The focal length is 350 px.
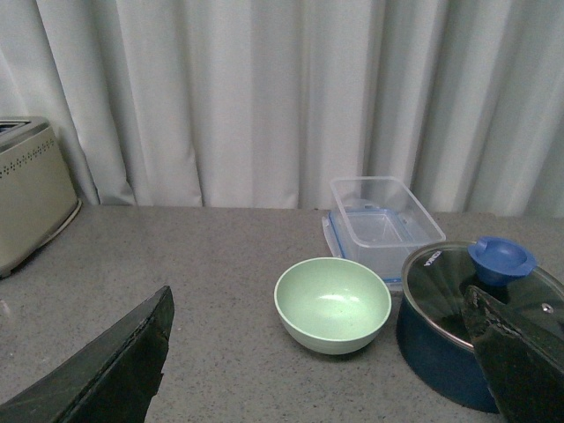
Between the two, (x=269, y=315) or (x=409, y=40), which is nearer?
(x=269, y=315)

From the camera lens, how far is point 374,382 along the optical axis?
1.239 ft

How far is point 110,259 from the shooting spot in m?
0.574

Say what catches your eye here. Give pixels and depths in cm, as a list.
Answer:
- green bowl (332, 304): 46.3 cm
- pot (432, 335): 34.1 cm
- box (383, 216): 68.3 cm

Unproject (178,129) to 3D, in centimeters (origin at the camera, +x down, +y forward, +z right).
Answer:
(-15.3, 62.2, -18.5)

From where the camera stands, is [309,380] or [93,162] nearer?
[309,380]

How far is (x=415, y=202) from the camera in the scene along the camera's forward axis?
599 millimetres

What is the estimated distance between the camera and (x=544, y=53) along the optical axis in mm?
559

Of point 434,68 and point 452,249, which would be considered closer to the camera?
point 452,249

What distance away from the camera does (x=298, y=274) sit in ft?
1.490

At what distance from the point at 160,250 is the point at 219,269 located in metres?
0.121

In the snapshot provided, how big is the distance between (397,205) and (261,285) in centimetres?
31.8

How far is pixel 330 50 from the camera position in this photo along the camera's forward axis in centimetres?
56.1

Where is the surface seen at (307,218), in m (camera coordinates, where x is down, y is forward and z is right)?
(0.006, 0.683, 0.050)

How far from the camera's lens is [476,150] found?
63.8cm

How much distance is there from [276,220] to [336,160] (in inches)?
6.32

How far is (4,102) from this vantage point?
612mm

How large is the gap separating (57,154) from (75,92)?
5.02 inches
